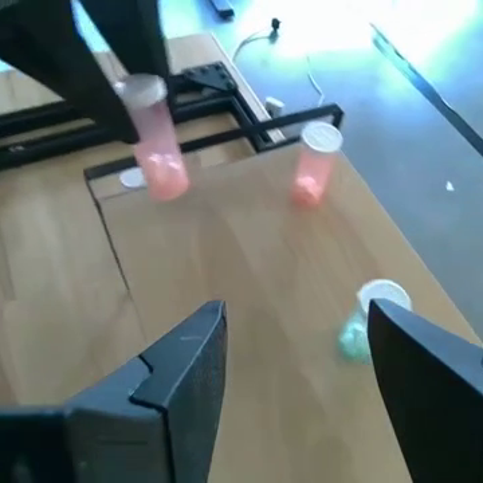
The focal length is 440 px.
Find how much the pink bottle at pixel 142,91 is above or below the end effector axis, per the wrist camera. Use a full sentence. The up/down move of the end effector in its own frame that lines it up with the pink bottle at pixel 142,91 is 5.0 centimeters up.
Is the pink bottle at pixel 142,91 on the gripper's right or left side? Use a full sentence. The pink bottle at pixel 142,91 is positioned to the gripper's left.
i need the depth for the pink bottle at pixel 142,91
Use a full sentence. The pink bottle at pixel 142,91 lies at roughly 20.7 centimeters from the camera.
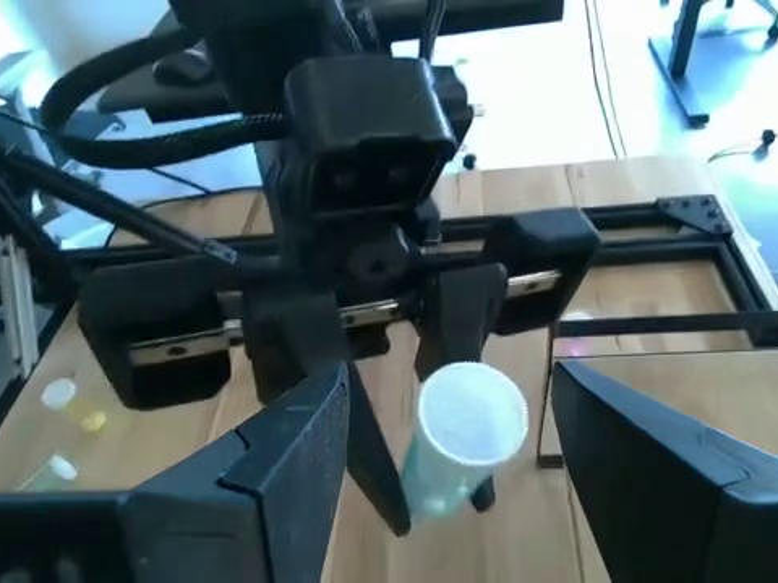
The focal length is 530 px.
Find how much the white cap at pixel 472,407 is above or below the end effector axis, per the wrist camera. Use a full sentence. The up/down move of the end effector in its own frame that lines it up with the white cap at pixel 472,407 is 1.9 centimeters down.
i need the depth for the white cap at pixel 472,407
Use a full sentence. The white cap at pixel 472,407 lies at roughly 13.3 centimeters from the camera.
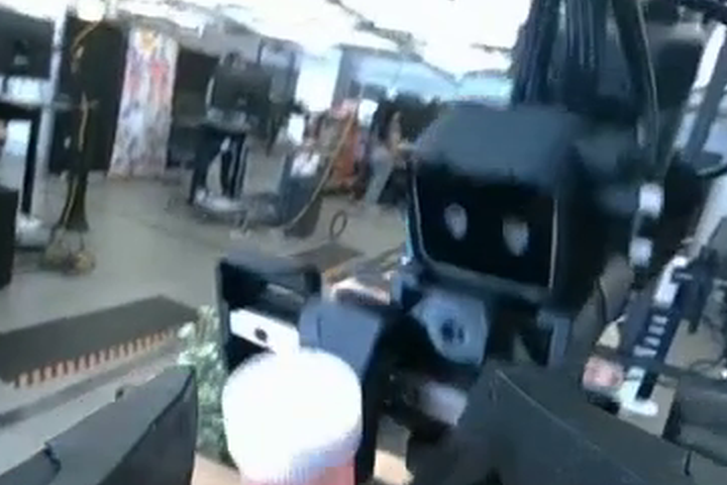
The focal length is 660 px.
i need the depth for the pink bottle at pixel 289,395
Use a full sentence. The pink bottle lies at roughly 13.0 centimeters from the camera.
